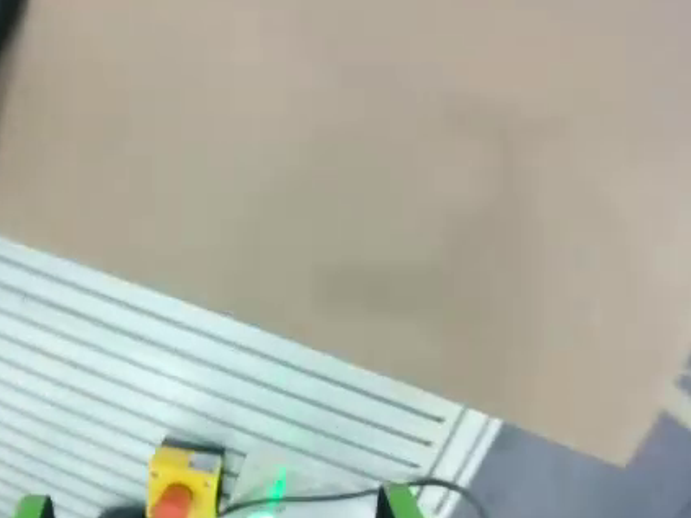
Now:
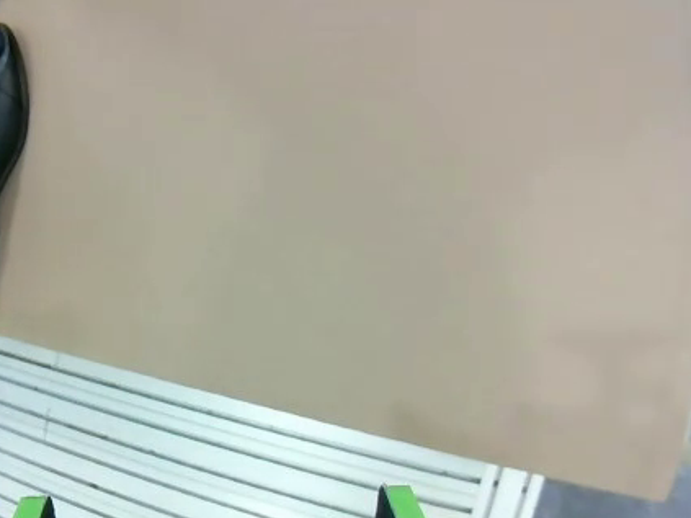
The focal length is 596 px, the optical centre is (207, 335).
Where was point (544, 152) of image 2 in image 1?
[601, 139]
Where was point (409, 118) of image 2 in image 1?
[477, 71]
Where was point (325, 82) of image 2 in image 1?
[394, 10]
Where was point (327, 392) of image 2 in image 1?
[349, 330]
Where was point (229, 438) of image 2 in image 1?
[219, 328]
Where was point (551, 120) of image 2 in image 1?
[615, 109]
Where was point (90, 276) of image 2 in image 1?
[100, 180]
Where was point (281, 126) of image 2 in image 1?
[338, 49]
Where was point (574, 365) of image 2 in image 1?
[579, 340]
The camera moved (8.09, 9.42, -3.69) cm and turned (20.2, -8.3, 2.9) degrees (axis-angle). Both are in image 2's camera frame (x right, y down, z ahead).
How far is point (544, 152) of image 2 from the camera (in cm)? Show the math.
Match in image 1: (601, 139)
Lens distortion: too large to triangulate
Depth by eye ≈ 35.8 cm
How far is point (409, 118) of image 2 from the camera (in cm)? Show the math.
Match in image 1: (477, 71)
Lens distortion: too large to triangulate
Depth by eye ≈ 39.3 cm
